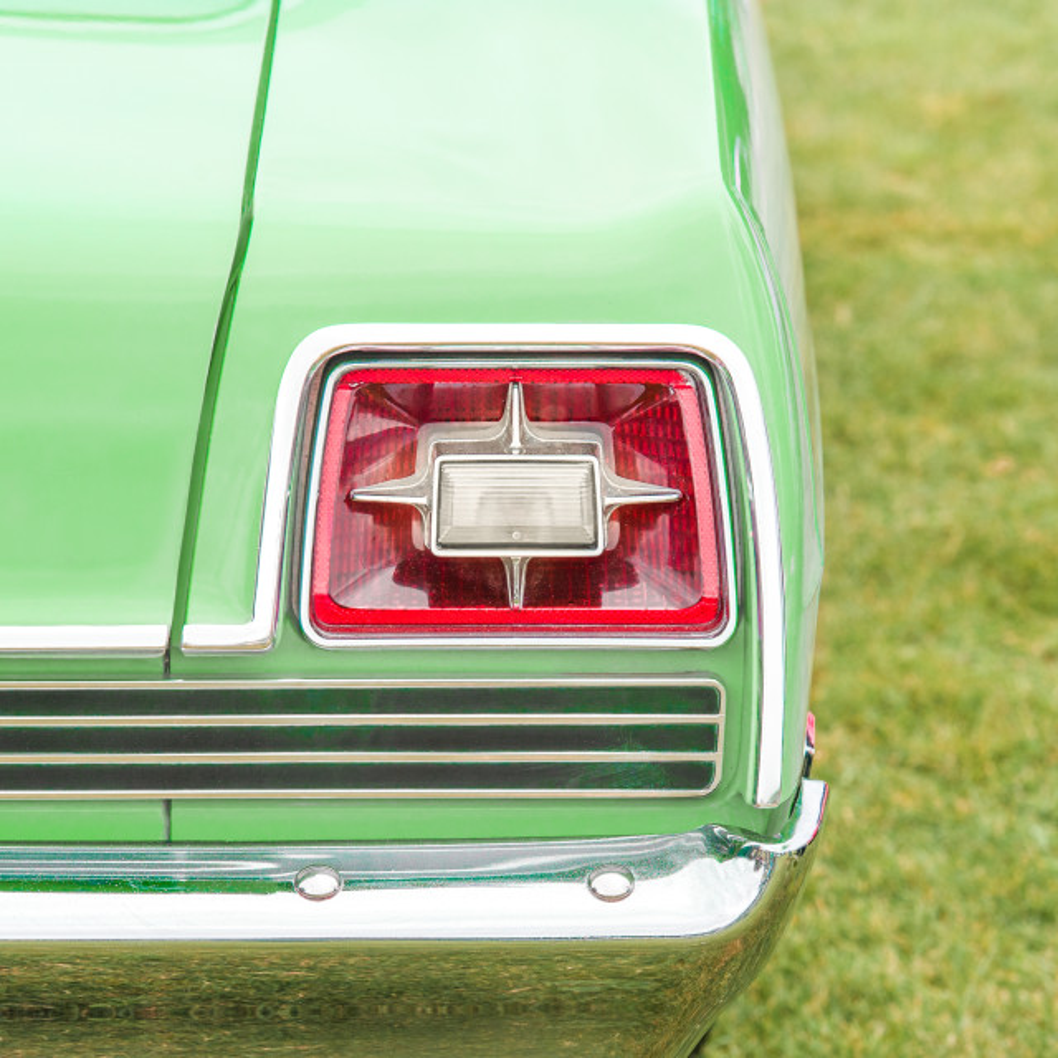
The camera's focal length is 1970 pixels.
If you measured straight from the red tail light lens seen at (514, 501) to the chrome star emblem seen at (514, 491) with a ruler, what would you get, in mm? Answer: approx. 6 millimeters
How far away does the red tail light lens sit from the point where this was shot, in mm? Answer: approx. 1090 millimeters
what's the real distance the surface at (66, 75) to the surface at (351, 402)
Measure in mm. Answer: approx. 278 millimeters
